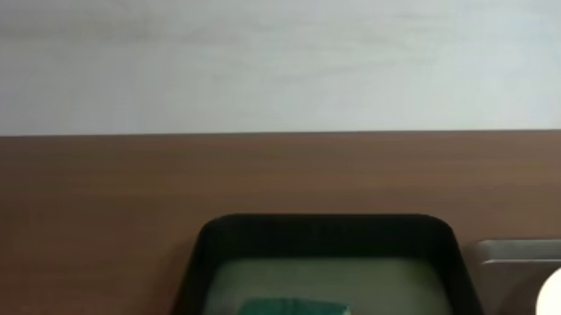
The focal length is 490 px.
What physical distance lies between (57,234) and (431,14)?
0.458 metres

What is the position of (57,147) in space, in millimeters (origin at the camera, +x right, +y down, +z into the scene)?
(-258, -10, 621)

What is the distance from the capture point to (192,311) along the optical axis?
319 millimetres

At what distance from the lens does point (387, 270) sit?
367mm

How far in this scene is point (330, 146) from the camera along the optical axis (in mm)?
598

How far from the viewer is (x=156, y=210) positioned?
0.480 meters

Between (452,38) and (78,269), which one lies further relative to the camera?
(452,38)

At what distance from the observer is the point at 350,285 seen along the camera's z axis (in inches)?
13.93

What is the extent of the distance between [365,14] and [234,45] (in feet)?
0.519

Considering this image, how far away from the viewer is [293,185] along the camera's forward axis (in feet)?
1.693

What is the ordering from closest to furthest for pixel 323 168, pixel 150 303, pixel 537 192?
pixel 150 303 < pixel 537 192 < pixel 323 168

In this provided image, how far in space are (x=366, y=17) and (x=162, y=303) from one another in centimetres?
39.5

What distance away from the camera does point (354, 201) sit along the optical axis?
1.579 ft

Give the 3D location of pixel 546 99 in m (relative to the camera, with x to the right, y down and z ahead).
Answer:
(0.357, -0.079, 0.614)

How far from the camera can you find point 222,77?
617 mm

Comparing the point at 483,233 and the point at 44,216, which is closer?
the point at 483,233

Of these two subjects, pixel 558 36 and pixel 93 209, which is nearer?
pixel 93 209

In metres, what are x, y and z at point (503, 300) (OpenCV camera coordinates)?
(0.163, 0.105, 0.331)

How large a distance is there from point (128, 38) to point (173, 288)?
33.9 centimetres

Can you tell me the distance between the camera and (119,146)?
62.1 centimetres

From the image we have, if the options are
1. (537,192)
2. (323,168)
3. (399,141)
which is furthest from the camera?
(399,141)

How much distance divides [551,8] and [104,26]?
1.730 ft

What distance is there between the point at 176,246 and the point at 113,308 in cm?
7.9
